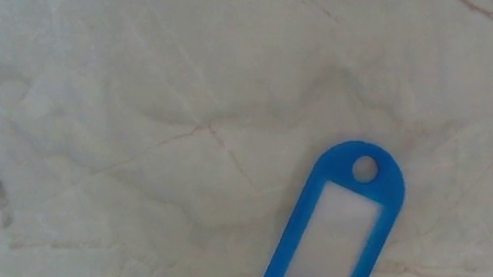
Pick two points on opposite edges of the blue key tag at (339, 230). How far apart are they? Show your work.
True size ≈ 2.2 cm
Endpoints: (295, 210), (380, 249)
Size in the image = √((380 − 295)² + (249 − 210)²) = 94 px
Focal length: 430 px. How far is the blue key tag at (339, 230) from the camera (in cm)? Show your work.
Depth = focal length × true size / size in the image = 430 × 2.2 / 94 = 10.1 cm
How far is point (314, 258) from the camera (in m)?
0.102
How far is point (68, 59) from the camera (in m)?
0.096
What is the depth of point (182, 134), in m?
0.098
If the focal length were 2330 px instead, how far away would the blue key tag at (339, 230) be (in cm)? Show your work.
Depth = focal length × true size / size in the image = 2330 × 2.2 / 94 = 54.5 cm
